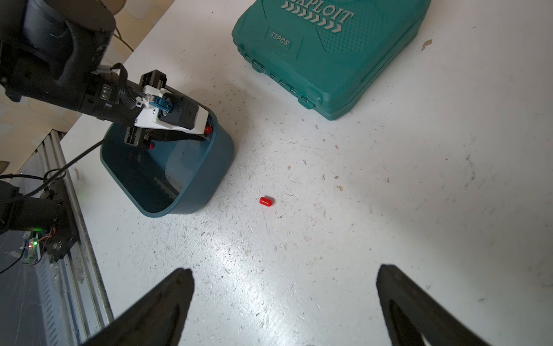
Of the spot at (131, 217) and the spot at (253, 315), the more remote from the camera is the spot at (131, 217).
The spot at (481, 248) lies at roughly one hundred eighty-nine millimetres from the camera.
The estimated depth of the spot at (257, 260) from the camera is two hundred sixty millimetres.
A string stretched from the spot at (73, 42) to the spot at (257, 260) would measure two hundred eighty-one millimetres.
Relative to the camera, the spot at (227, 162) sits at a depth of three hundred six millimetres.
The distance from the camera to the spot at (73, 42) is one hundred seventy-three millimetres.
